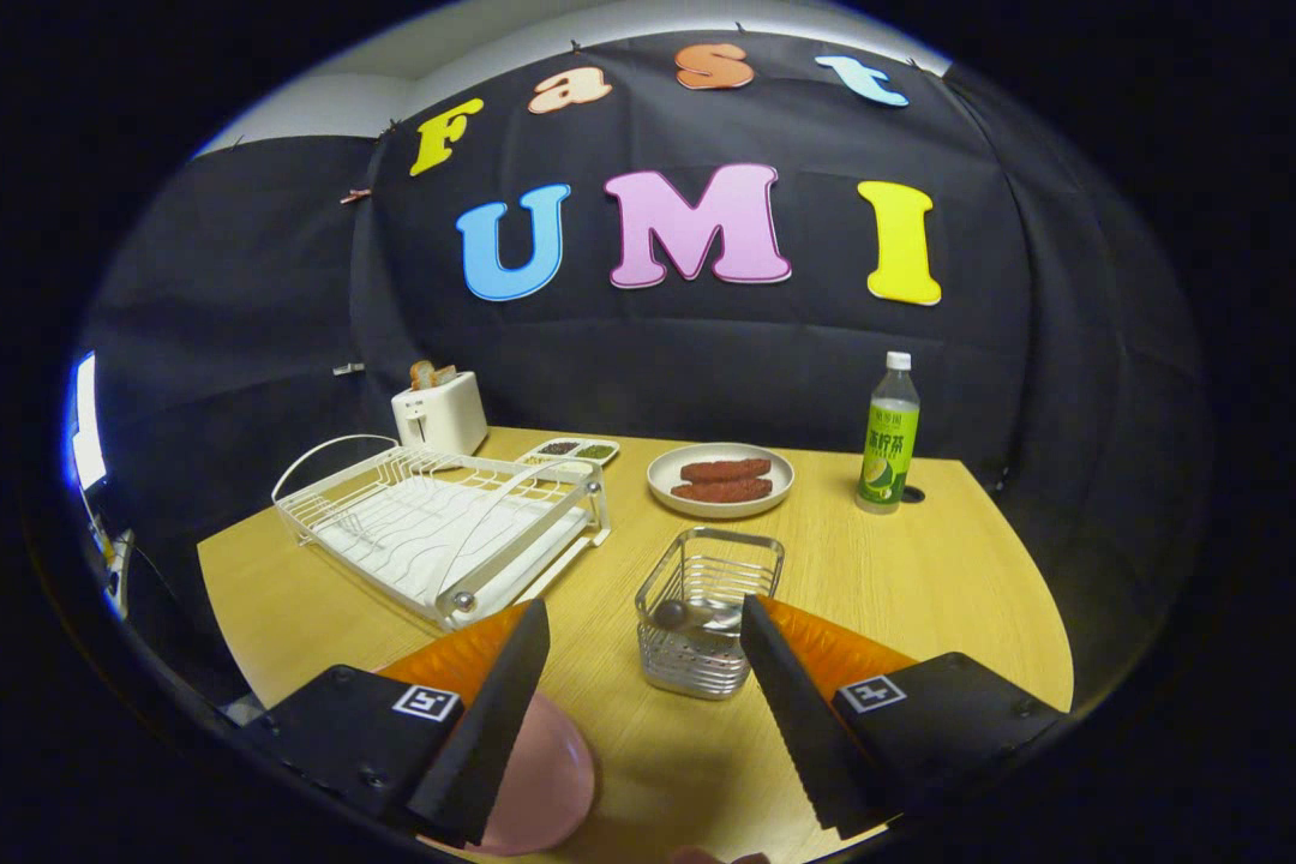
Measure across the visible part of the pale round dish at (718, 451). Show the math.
Actual size ≈ 19.7 cm
Edges: (648, 481), (792, 481)
Apparent size = 792 − 648 = 144 px
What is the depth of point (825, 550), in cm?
36.9
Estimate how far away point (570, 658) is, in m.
0.258
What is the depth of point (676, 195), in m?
0.592
